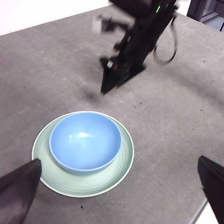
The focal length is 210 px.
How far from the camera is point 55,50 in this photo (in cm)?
70.1

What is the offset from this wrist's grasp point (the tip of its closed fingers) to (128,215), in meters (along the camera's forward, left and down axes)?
(0.250, -0.023, 0.153)

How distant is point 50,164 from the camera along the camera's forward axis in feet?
1.346

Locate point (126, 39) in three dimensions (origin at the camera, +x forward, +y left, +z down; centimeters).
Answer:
(43.0, -3.0, -14.7)

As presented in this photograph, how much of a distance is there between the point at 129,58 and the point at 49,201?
0.316 metres

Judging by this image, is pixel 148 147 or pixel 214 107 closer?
pixel 148 147

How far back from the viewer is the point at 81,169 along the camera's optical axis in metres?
0.413

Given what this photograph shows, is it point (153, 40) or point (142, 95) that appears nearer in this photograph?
point (153, 40)

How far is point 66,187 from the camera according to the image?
0.384 meters

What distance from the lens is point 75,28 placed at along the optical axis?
81.9cm

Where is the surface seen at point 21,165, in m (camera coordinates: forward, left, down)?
(0.423, 0.177, 0.104)

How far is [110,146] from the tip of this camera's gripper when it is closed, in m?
0.323

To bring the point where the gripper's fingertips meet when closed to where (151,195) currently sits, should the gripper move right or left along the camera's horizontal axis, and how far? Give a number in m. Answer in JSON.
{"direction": "right", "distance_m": 0.069}

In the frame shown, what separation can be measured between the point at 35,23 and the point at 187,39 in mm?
585

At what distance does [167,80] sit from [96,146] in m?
0.325

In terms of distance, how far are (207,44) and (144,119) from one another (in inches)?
19.71

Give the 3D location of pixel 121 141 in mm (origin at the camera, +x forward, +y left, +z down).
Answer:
(424, -18, 59)

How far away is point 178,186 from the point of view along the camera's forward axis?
1.364 feet

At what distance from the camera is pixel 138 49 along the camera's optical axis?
435 mm

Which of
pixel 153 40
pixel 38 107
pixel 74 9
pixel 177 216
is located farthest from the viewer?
pixel 74 9

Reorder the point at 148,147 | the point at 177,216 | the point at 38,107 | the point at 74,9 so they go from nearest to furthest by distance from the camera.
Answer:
1. the point at 177,216
2. the point at 148,147
3. the point at 38,107
4. the point at 74,9

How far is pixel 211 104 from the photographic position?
587mm

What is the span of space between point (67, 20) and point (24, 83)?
0.399 metres

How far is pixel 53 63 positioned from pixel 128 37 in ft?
1.009

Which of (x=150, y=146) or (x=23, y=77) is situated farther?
(x=23, y=77)

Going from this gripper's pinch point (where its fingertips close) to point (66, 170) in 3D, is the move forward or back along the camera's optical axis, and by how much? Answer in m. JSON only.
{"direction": "forward", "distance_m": 0.274}

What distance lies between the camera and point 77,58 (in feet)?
2.239
